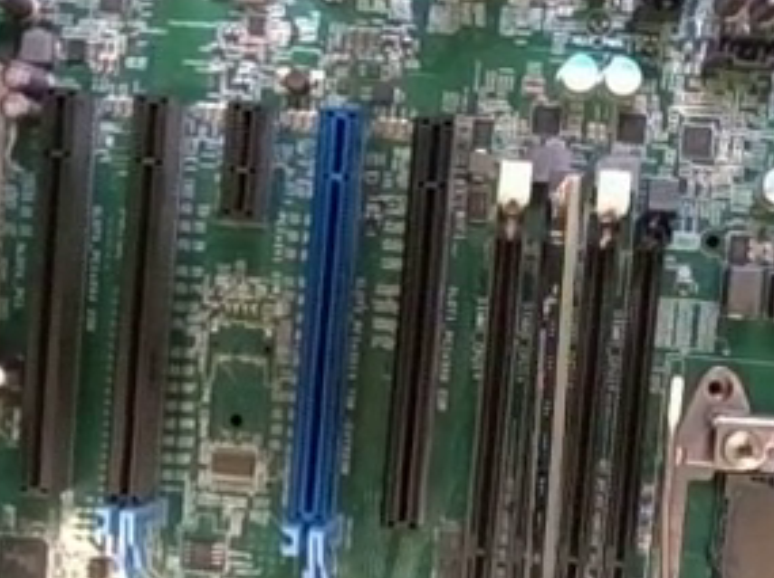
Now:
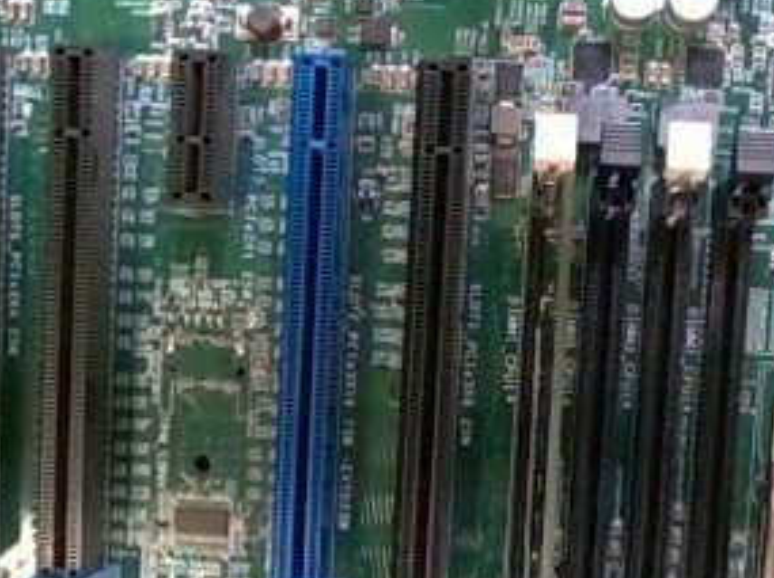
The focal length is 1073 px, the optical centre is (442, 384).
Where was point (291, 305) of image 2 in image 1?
[312, 299]
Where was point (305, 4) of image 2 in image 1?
[329, 68]
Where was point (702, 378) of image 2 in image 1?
[622, 365]
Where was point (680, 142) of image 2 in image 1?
[608, 185]
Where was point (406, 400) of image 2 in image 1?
[396, 374]
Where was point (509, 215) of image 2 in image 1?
[480, 236]
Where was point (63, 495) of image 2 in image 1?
[129, 440]
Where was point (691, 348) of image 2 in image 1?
[615, 341]
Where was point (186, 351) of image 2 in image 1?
[226, 331]
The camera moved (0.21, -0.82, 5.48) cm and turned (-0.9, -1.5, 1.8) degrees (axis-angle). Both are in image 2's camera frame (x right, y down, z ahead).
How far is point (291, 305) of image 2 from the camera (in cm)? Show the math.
Same point in image 1: (312, 299)
Lens distortion: small
Without the rotation = (312, 299) rotated by (0.9, 1.5, -1.8) degrees = (337, 286)
Disparity in x = 337 − 291 = 46 px
Pixels from centre = 337 − 442 = -105 px
Depth = (focal length × move right − pixels from centre × move ahead) ÷ disparity = (1073 × 0.21 − (-105) × 5.48) ÷ 46 = (225.33 − (-575.4)) ÷ 46 = 800.73 ÷ 46 = 17.4 cm
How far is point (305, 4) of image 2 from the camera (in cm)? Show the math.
Same point in image 1: (329, 68)
Lens distortion: small
Without the rotation = (329, 68) rotated by (0.9, 1.5, -1.8) degrees = (347, 54)
Disparity in y = 54 − 4 = 50 px
Pixels from centre = 54 − 384 = -330 px
Depth = (focal length × move down − pixels from centre × move ahead) ÷ disparity = (1073 × (-0.82) − (-330) × 5.48) ÷ 50 = (-879.86 − (-1808.4)) ÷ 50 = 928.54 ÷ 50 = 18.6 cm
